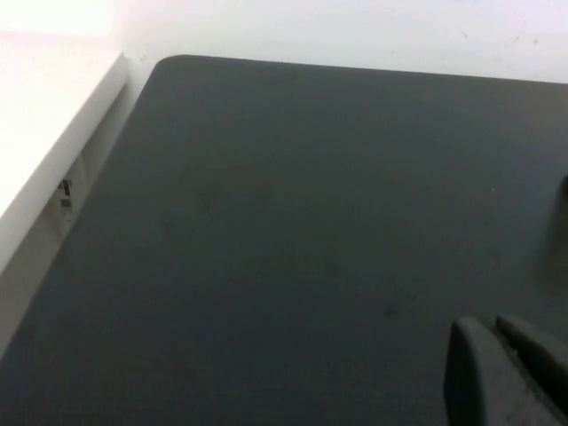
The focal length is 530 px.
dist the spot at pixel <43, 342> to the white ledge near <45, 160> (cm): 17.9
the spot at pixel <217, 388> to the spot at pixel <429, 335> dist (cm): 12.1
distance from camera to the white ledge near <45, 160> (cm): 41.2
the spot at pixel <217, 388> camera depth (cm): 26.8
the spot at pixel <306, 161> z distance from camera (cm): 42.7
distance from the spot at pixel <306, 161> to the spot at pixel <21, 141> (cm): 22.6
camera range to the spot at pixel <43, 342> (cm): 28.2
